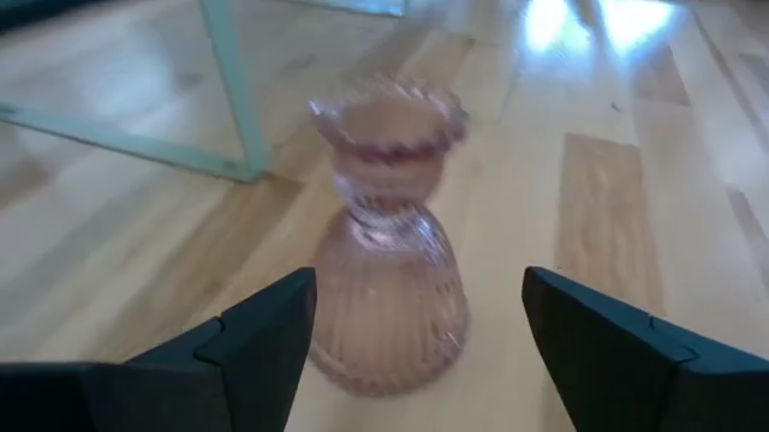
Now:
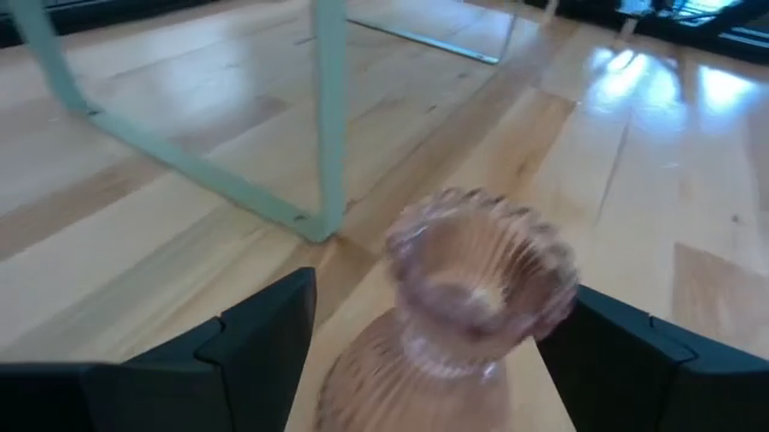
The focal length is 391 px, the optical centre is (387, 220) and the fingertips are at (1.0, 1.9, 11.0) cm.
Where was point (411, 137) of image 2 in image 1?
[325, 87]
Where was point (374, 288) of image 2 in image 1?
[304, 210]
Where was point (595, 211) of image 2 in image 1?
[496, 118]
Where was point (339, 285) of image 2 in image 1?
[271, 213]
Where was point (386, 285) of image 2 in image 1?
[323, 197]
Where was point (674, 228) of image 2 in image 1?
[564, 121]
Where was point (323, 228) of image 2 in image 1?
[250, 169]
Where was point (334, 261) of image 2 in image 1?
[267, 194]
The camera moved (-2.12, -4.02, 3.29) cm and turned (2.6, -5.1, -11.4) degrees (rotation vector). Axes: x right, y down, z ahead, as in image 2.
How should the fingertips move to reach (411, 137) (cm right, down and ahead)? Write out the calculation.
In image 1: (325, 87)
Lens distortion: small
Corrected for the turn = (325, 87) rotated by (-2.6, 5.1, 11.4) degrees = (386, 101)
Parallax in y = 101 − 137 = -36 px
Pixels from centre = 101 − 220 = -119 px
Depth = (focal length × move down − pixels from centre × move ahead) / parallax = (391 × (-4.02) − (-119) × 3.29) / (-36) = (-1571.82 − (-391.51)) / (-36) = -1180.31 / (-36) = 32.8 cm
Right of the camera = (x − centre x) × depth / focal length = (411 − 387) × 32.8 / 391 = 2.0 cm
Down from the camera = (y − centre y) × depth / focal length = (137 − 220) × 32.8 / 391 = -7.0 cm
From the fingertips = (right, down, depth) − fingertips = (2.0, -7.0, 32.8) − (1.0, 1.9, 11.0) = (1.0, -8.9, 21.8) cm
If I closed now, would that point be between the fingertips? no
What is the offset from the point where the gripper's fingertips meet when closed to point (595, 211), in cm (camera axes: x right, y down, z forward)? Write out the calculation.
In image 1: (496, 118)
Lens distortion: small
Corrected for the turn = (496, 118) rotated by (-2.6, 5.1, 11.4) degrees = (550, 161)
Parallax in y = 161 − 211 = -50 px
Pixels from centre = 161 − 220 = -59 px
Depth = (focal length × move down − pixels from centre × move ahead) / parallax = (391 × (-4.02) − (-59) × 3.29) / (-50) = (-1571.82 − (-194.11)) / (-50) = -1377.71 / (-50) = 27.6 cm
Right of the camera = (x − centre x) × depth / focal length = (595 − 387) × 27.6 / 391 = 14.7 cm
Down from the camera = (y − centre y) × depth / focal length = (211 − 220) × 27.6 / 391 = -0.6 cm
From the fingertips = (right, down, depth) − fingertips = (14.7, -0.6, 27.6) − (1.0, 1.9, 11.0) = (13.7, -2.5, 16.6) cm
If I closed now, would that point be between the fingertips? no
